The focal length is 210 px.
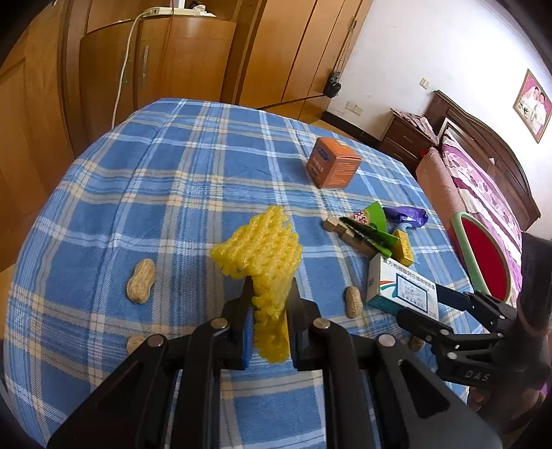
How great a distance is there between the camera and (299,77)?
1.012 meters

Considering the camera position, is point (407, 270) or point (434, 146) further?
point (434, 146)

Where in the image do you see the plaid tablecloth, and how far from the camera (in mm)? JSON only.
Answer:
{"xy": [155, 193], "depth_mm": 174}

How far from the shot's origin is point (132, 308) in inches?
4.36

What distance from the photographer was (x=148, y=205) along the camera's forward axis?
0.539 ft

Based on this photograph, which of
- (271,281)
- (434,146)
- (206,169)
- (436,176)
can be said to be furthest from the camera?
(434,146)

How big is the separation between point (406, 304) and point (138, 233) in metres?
0.232

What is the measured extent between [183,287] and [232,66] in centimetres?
82.2

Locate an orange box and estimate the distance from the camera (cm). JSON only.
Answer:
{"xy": [331, 162], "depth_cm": 22.2}

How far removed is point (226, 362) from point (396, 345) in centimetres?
6.0

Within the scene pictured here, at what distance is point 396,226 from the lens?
25.1 centimetres

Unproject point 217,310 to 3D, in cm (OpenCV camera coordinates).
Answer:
(-3.7, 5.5, 13.2)

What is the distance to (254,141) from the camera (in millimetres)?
279

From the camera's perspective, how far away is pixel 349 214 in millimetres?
235

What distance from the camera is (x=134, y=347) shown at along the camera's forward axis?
9.0cm

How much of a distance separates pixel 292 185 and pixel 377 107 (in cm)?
212.5

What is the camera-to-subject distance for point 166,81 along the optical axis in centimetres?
50.0

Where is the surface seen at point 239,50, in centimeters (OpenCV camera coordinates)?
(-12.2, -65.3, 56.7)

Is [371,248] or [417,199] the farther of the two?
[417,199]

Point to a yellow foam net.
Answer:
[264, 256]
